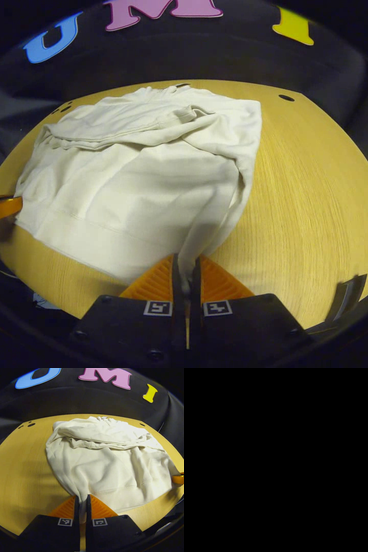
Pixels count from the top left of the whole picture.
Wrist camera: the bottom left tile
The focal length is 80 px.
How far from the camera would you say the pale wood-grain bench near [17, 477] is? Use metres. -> 0.138
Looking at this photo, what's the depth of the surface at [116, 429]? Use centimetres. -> 33.8
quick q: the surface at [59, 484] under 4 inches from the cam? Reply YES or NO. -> NO
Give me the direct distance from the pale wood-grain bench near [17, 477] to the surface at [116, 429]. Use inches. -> 16.4
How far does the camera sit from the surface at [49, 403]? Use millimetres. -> 336
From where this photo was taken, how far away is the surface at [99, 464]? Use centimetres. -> 18.5
